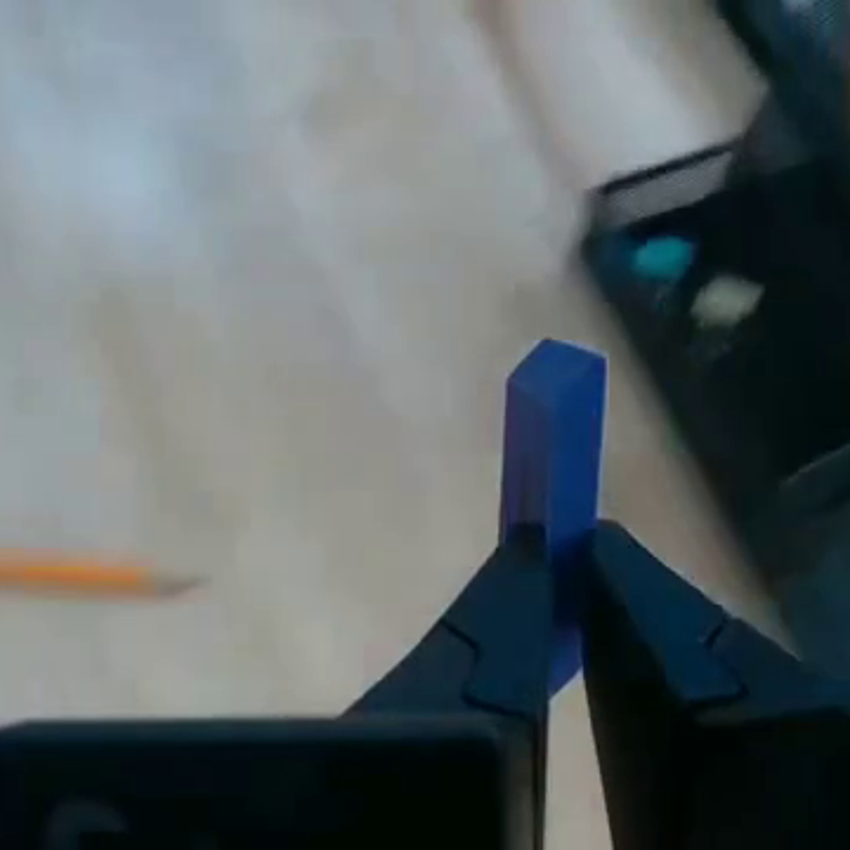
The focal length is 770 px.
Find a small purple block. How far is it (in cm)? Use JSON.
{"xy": [558, 381], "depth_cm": 9.4}
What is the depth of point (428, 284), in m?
0.26
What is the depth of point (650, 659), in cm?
6.8
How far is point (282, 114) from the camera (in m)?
0.27
